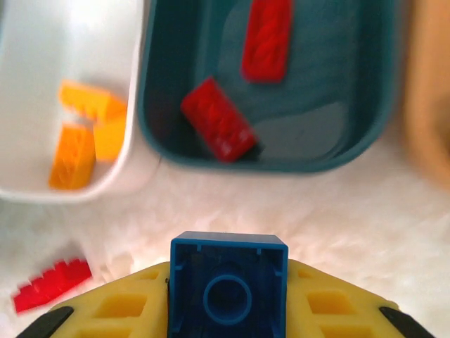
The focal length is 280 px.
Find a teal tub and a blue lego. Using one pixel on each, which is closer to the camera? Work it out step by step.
Teal tub: pixel (314, 121), depth: about 22.0 cm
Blue lego: pixel (228, 284), depth: about 8.0 cm
Comparison: 8.0 < 22.0
Closer to the camera: blue lego
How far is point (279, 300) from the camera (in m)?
0.07
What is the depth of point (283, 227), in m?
0.22
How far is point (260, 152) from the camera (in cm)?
23.1
